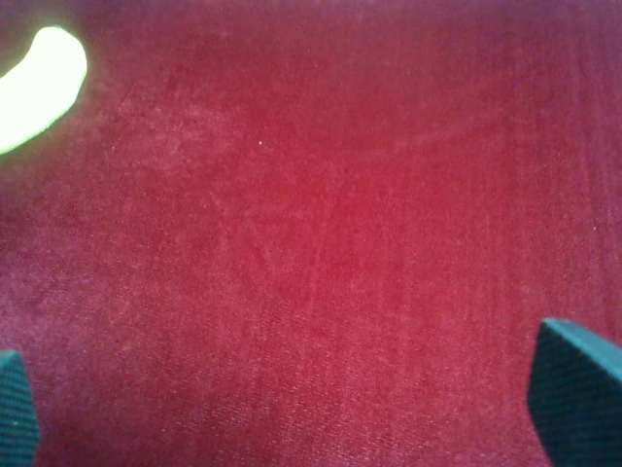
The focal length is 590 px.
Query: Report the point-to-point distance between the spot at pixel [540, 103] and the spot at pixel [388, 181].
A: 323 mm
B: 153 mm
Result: B
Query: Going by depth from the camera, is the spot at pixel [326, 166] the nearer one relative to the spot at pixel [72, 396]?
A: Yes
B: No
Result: B
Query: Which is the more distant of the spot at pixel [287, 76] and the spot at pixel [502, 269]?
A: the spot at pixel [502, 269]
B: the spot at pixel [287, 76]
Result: B
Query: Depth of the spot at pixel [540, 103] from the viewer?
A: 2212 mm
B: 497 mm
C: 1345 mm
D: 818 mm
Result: B
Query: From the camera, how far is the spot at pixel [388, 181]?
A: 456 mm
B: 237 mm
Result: A
